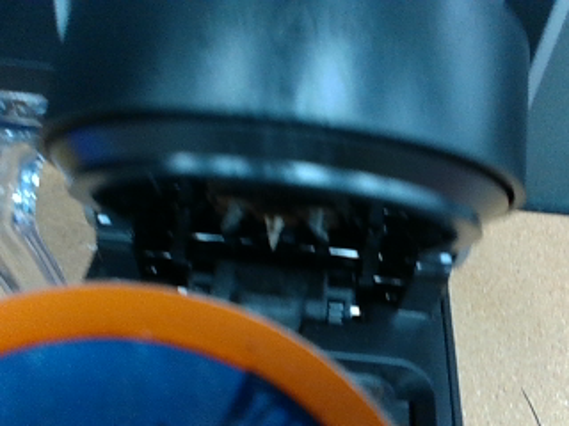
is the lid at 285,107 nearer to camera compared to the surface at 105,224
Return a boolean.
Answer: true
Camera distance of the surface at 281,185 in inches?
Answer: 3.3 in
Please compute the straight-line distance between the surface at 383,290 and the lid at 285,107. In inches, please.
Answer: 4.7 in
between the surface at 235,141 and the surface at 397,315 which is further from camera
Answer: the surface at 397,315
For this image, determine the depth of the surface at 136,91. In inches, please.
Answer: 3.3 in
